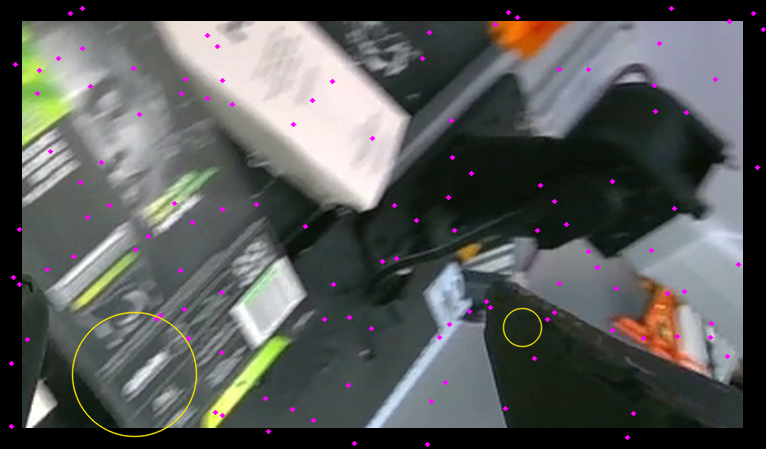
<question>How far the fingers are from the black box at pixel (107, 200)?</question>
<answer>approx. 12.6 centimetres</answer>
